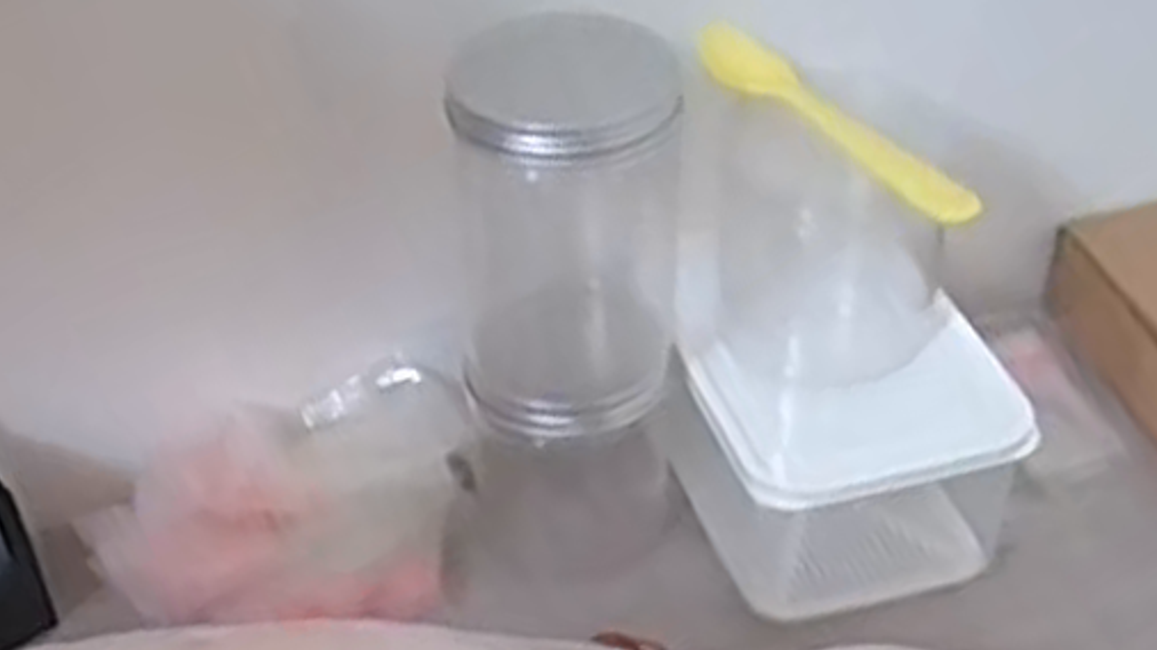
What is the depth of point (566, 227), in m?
0.636
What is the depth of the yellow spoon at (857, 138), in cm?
64.4
